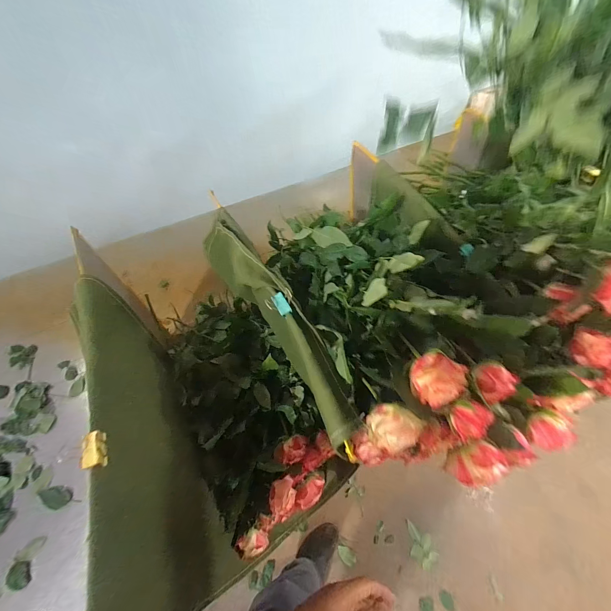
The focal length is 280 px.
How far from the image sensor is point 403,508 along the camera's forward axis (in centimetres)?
114.3

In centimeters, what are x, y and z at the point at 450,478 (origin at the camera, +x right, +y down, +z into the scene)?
(59.4, 71.1, 116.3)

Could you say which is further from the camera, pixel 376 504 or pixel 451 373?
pixel 376 504

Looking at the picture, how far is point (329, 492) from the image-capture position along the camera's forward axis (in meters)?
0.597

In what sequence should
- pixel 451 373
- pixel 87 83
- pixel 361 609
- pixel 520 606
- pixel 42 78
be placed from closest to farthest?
pixel 451 373, pixel 361 609, pixel 42 78, pixel 87 83, pixel 520 606

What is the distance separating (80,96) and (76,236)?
0.346 meters

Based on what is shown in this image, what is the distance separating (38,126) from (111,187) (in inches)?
8.70

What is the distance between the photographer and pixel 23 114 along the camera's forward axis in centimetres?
42.2

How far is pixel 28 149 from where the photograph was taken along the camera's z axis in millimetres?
406

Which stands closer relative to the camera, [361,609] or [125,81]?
[361,609]

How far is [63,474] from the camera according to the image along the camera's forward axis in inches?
23.72

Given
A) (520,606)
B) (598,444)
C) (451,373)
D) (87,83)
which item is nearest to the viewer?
(451,373)

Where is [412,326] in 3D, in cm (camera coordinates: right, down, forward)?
(13.1, 2.5, 34.5)

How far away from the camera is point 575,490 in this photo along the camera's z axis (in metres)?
1.134

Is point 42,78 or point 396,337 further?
point 42,78

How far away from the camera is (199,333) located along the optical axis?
699mm

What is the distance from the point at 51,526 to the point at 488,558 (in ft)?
4.496

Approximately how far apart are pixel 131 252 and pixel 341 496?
1.185 metres

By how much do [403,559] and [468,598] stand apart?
22.4 centimetres

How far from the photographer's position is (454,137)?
728mm

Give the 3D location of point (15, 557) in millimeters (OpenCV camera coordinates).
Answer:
(-530, 462, 519)

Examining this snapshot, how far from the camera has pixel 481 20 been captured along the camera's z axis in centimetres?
42.2

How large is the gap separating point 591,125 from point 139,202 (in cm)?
90.5
